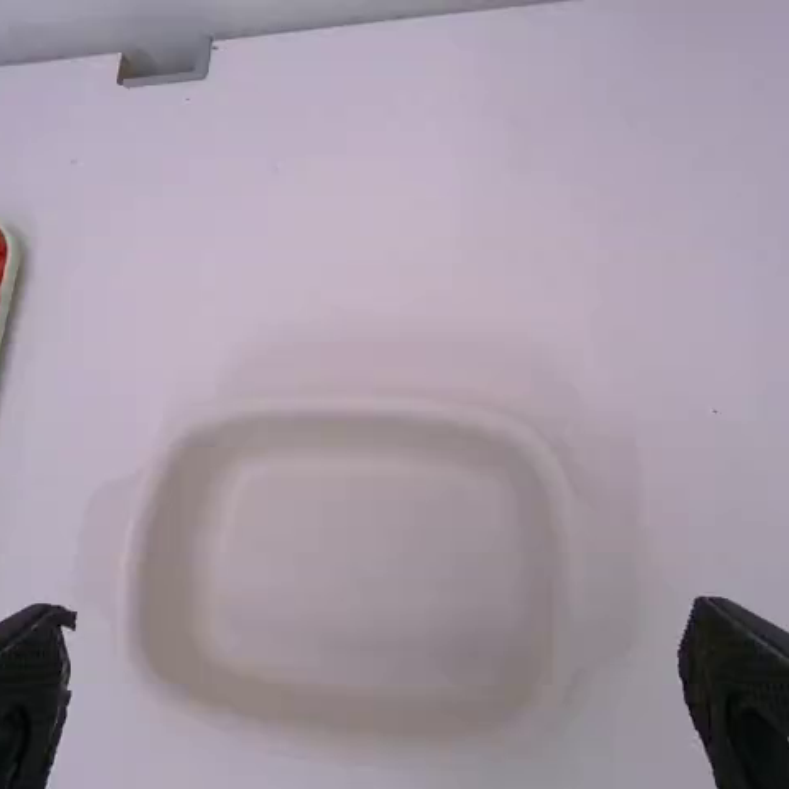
### Which way is the dish located at [342, 431] from the gripper, left or right?
That's left.

### How far ahead of the fingertips, along the approach axis, is the dish located at [342, 431]?
Close to 20 cm.

